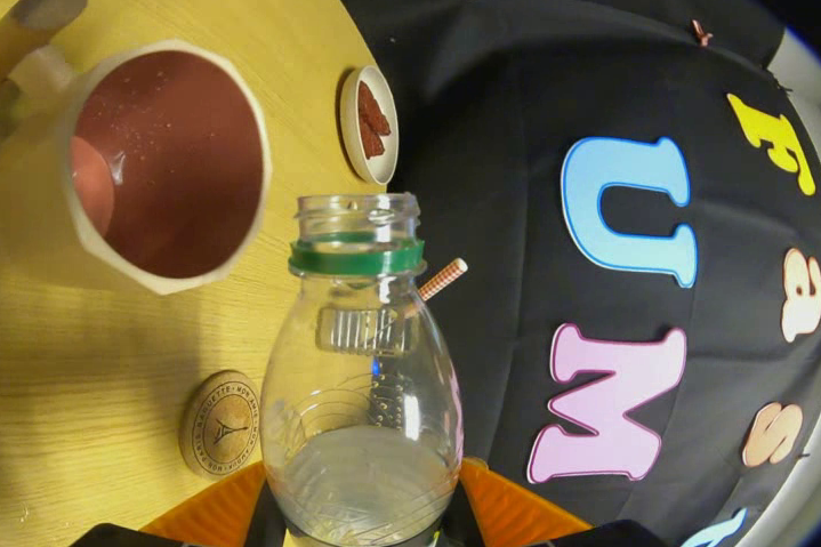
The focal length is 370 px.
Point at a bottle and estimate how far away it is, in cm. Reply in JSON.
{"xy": [360, 392], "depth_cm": 9.0}
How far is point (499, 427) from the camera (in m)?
0.620
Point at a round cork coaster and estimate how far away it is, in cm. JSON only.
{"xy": [223, 424], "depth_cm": 23.9}
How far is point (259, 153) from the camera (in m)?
0.115
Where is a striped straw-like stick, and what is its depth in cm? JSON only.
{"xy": [445, 275], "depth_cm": 31.8}
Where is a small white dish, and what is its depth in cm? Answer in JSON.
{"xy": [380, 175], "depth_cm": 55.1}
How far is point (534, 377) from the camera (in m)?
0.601
